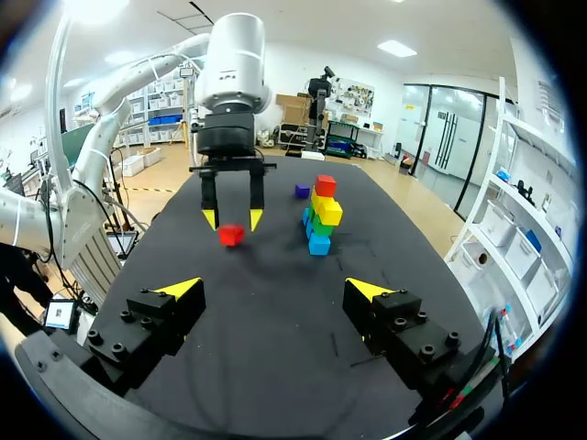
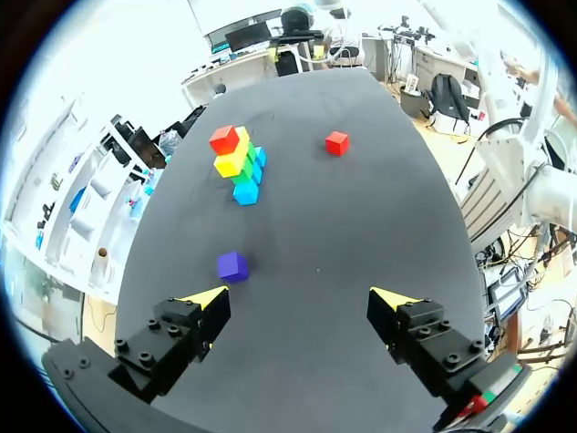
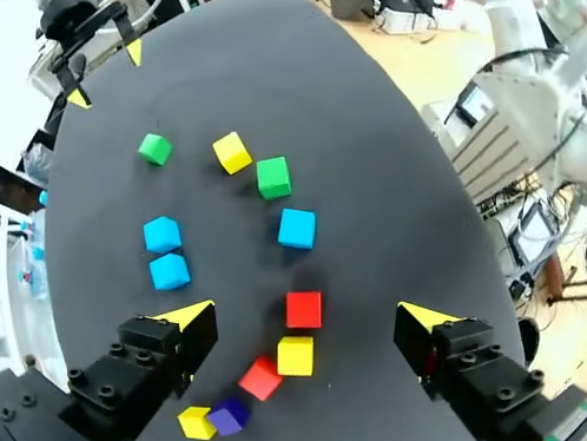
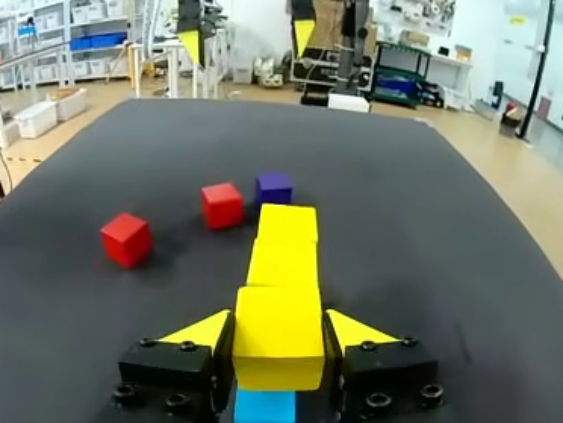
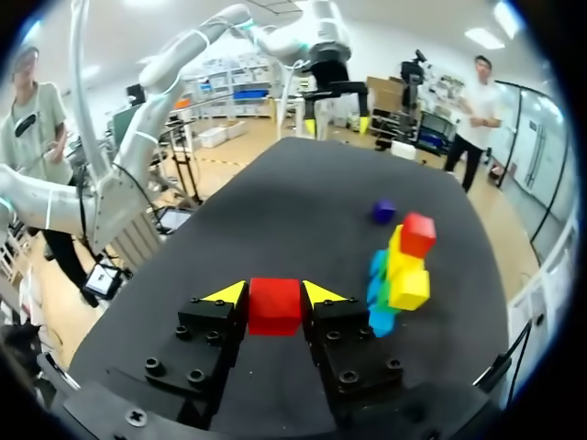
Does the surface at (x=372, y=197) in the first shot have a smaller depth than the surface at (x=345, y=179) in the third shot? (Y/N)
N
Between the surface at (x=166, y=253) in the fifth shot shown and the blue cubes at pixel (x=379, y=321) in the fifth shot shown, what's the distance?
approx. 326 millimeters
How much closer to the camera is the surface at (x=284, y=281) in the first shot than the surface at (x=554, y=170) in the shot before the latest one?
2309 millimeters
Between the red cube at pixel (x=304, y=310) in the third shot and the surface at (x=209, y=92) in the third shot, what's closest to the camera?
the red cube at pixel (x=304, y=310) in the third shot
